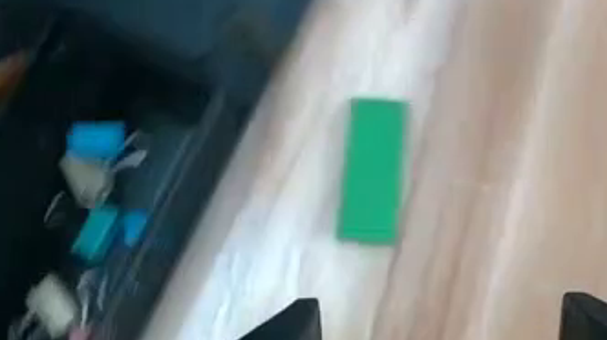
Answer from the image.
true width of the green eraser @ (372, 169) ... 2.0 cm
the green eraser @ (372, 169) overall length ... 4.9 cm
